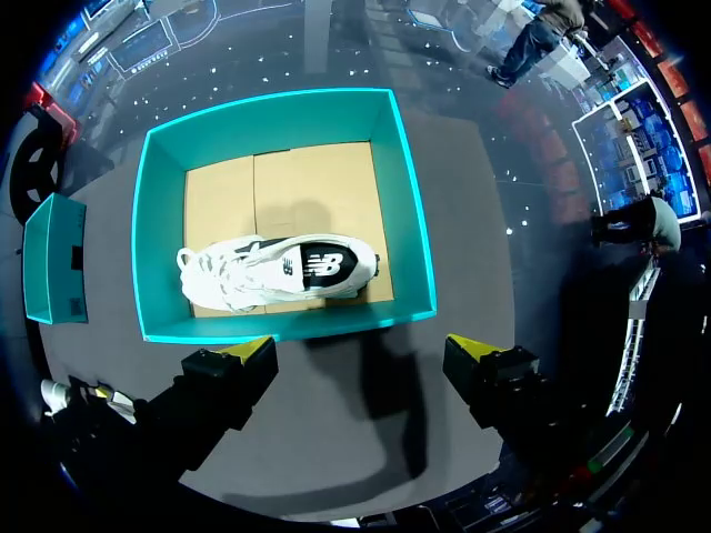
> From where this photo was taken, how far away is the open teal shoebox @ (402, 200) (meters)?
Around 0.290 m
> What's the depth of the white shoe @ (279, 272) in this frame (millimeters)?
Around 262 mm
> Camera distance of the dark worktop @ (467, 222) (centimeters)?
Around 42.7 cm
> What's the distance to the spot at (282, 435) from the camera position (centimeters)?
Around 32.8 cm
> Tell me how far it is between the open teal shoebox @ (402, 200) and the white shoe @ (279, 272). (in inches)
Around 6.9 in
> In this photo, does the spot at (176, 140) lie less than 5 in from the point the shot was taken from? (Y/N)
N
